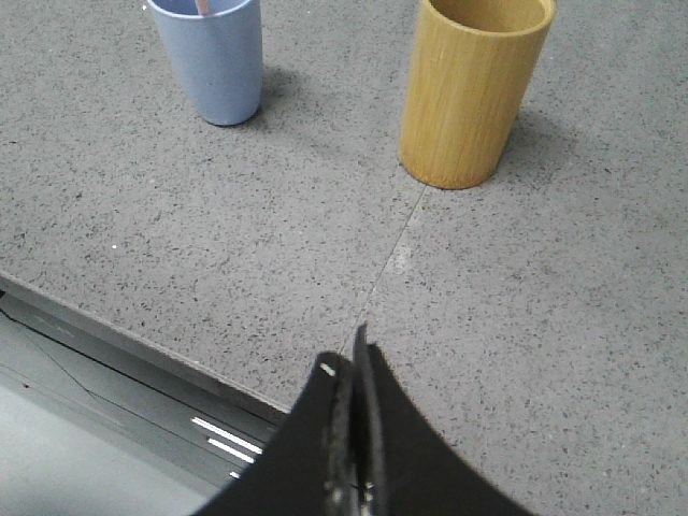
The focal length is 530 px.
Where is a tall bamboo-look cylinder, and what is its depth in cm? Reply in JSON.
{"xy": [476, 47], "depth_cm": 30.6}
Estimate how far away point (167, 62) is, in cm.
49.6
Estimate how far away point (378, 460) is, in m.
0.073
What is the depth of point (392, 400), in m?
0.090
